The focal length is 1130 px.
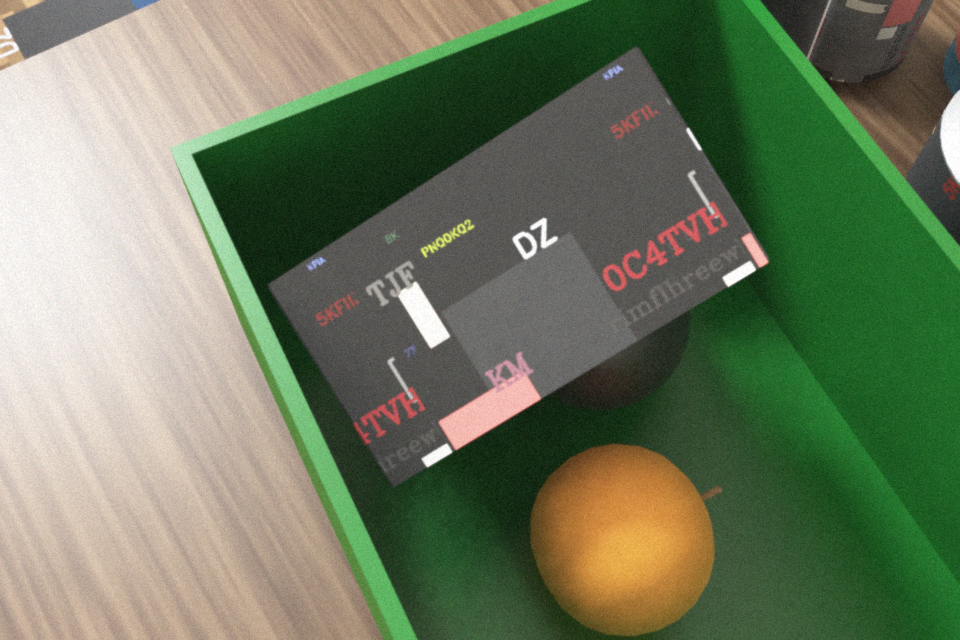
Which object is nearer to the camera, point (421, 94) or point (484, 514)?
point (421, 94)

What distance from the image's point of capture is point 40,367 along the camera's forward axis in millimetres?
453

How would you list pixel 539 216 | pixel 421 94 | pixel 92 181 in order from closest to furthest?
pixel 539 216
pixel 421 94
pixel 92 181

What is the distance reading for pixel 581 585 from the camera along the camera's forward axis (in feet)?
1.18

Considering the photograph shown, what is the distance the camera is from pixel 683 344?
0.41m

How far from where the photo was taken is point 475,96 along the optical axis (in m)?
0.40

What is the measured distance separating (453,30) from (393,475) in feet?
0.89

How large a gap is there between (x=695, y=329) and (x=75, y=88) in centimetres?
30.0

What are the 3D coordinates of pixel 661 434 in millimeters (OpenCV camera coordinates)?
(70, 44, 437)

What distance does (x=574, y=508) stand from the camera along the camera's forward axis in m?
0.36

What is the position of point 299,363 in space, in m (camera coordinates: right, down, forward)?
(-0.072, 0.017, 0.450)

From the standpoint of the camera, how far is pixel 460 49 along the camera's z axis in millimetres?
374

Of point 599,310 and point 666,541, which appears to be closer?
point 599,310

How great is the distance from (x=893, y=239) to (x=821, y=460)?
0.11 metres

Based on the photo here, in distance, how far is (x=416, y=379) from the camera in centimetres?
33.3

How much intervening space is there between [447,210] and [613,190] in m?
0.05

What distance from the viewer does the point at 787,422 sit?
439mm
